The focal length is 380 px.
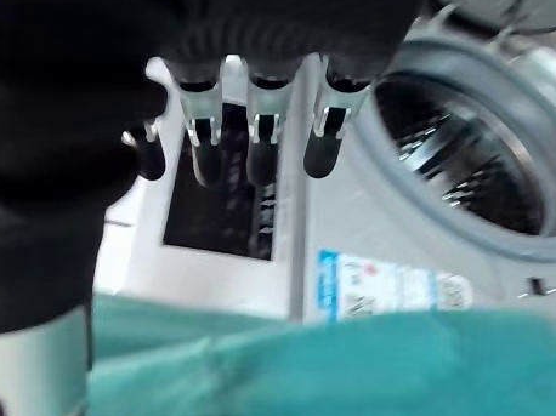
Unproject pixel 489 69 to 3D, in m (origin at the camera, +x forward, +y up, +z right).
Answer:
(0.580, 0.189, 0.294)

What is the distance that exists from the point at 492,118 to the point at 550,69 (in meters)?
0.113

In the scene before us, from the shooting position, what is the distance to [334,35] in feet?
0.254

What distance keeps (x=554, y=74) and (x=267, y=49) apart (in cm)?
69.9

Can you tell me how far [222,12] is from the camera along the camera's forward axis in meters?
0.065

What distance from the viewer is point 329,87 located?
140 mm

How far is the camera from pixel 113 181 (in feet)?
0.209

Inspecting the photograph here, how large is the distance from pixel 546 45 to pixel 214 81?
0.685 m

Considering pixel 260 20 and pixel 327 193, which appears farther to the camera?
pixel 327 193

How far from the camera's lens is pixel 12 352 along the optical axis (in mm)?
61

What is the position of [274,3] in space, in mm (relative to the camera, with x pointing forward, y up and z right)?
(67, 33, -1)

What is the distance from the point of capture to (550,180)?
559 mm

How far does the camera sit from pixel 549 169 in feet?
1.860

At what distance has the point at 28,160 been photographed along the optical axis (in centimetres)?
5.3

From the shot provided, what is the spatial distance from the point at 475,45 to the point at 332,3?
1.945ft

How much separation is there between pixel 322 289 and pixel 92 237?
0.240 metres

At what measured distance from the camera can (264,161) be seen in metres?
0.184

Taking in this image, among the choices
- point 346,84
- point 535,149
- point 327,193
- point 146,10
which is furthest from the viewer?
point 535,149

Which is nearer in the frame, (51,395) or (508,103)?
(51,395)

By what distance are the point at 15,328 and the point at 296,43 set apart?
7.2 cm

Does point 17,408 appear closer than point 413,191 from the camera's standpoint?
Yes

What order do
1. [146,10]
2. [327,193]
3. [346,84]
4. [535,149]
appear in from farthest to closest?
[535,149] > [327,193] > [346,84] > [146,10]

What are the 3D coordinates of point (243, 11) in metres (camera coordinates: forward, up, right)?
(0.066, 0.031, -0.006)
